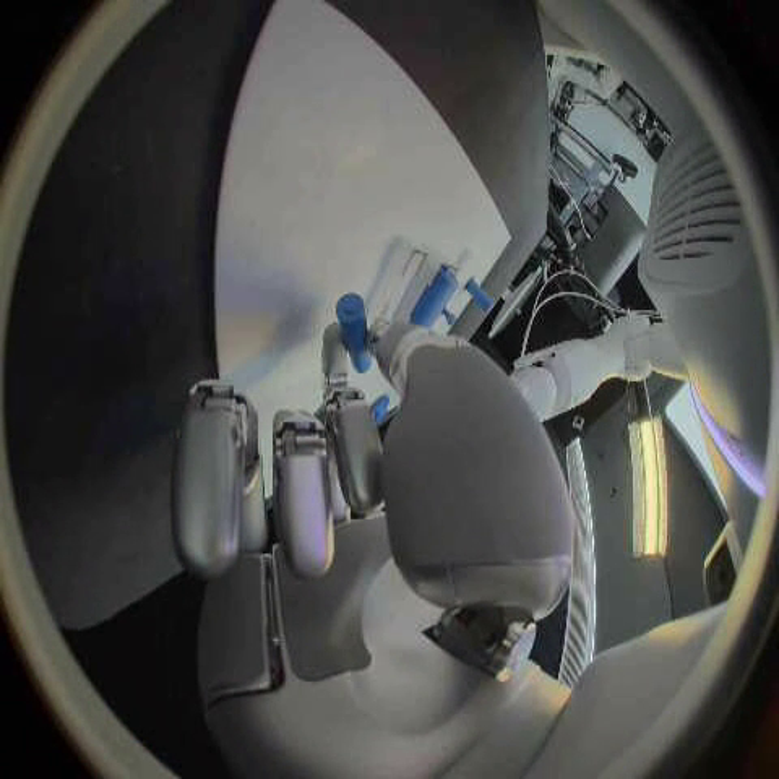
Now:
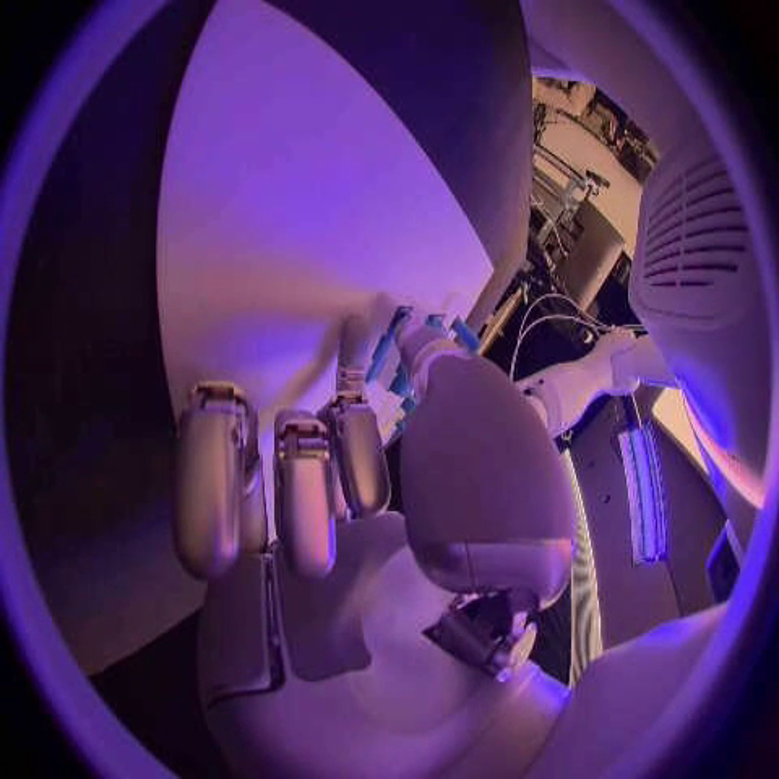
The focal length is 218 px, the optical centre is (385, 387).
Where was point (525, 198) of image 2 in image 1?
[542, 170]
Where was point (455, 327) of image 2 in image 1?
[469, 288]
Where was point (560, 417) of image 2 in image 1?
[570, 395]
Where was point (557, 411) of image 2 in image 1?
[567, 388]
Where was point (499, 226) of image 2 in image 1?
[515, 194]
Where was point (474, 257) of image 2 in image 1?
[491, 222]
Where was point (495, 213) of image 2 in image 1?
[511, 180]
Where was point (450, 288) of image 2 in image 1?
[465, 247]
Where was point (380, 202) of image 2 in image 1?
[401, 155]
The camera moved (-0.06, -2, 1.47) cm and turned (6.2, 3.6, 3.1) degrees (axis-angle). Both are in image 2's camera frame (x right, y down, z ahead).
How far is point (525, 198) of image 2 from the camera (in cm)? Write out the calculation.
In image 1: (542, 170)
Lens distortion: too large to triangulate
Depth by eye ~ 23.5 cm
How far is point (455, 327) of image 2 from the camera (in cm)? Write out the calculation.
In image 1: (469, 288)
Lens distortion: too large to triangulate
Depth by eye ~ 26.9 cm
